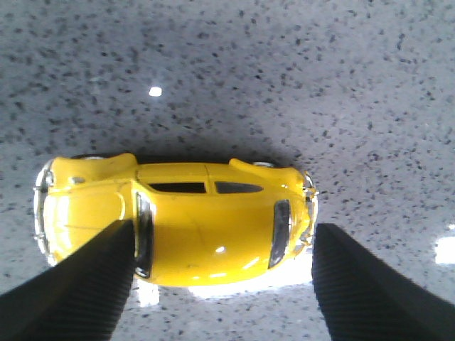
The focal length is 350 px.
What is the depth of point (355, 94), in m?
0.156
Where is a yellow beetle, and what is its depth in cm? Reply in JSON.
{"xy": [215, 223], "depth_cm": 11.6}
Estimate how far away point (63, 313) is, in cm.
6.6
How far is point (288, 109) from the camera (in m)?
0.152
